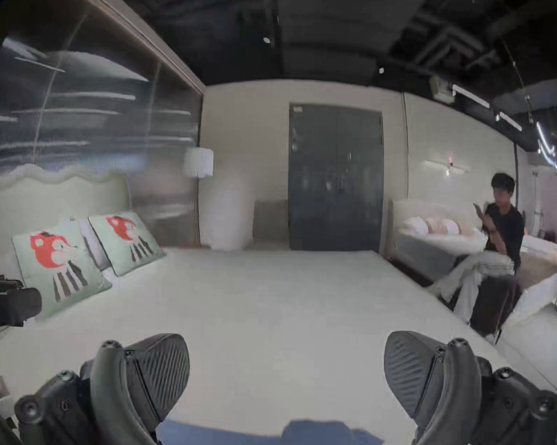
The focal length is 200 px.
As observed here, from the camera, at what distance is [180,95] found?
2.190 m

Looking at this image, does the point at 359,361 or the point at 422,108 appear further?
the point at 422,108

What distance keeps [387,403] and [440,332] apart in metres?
0.329

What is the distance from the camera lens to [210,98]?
278.0cm

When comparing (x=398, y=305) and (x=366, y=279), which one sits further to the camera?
(x=366, y=279)

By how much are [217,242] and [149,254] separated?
1908 mm

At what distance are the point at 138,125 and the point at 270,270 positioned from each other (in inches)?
74.28

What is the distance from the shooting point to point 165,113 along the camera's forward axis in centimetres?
195.3

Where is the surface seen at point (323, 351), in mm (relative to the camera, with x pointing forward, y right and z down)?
(414, 107, 313)

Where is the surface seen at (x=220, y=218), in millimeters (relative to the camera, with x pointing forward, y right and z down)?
(2933, -872, -69)

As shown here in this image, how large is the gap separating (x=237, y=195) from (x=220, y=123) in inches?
46.69

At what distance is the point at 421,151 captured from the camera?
2.636 m

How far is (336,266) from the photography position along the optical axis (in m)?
1.047

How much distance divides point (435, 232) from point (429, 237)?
0.973 feet

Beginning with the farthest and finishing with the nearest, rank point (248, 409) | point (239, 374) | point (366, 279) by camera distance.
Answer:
point (366, 279) > point (239, 374) > point (248, 409)

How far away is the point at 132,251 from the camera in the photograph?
0.953m

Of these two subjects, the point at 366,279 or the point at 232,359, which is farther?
the point at 366,279

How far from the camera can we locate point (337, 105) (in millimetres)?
2686

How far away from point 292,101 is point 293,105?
67 millimetres

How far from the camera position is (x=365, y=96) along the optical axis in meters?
2.634

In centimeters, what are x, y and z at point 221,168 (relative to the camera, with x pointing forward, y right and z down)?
(287.3, -84.3, -81.4)

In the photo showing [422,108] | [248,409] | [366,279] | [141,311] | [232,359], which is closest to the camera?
[248,409]

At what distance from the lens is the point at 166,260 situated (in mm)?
1118
